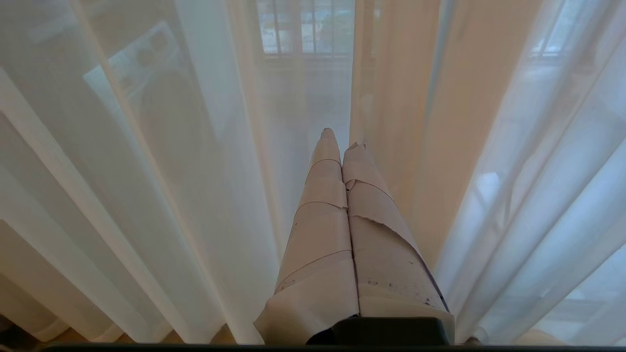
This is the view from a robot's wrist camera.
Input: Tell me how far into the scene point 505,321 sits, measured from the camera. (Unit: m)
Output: Close to 0.953 m.
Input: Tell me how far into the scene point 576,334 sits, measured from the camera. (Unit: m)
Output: Close to 0.926 m.
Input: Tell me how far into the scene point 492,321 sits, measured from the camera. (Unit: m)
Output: Close to 0.970 m.
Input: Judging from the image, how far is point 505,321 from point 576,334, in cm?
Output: I get 19.6 cm.
